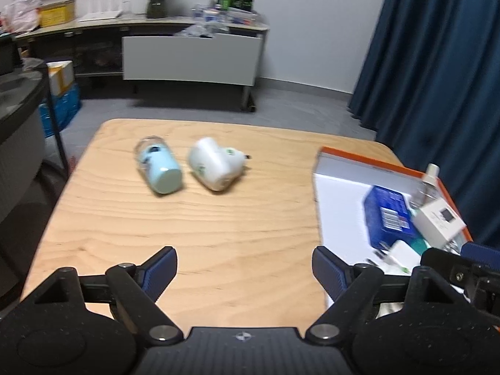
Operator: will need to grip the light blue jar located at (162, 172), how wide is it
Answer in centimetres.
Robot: Approximately 3.7 centimetres.
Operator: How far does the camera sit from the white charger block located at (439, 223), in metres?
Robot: Maybe 0.254 metres.
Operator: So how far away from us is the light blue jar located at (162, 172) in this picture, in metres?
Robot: I'd say 0.268 metres.
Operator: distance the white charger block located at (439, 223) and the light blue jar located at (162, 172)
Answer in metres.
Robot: Best guess: 0.309 metres.
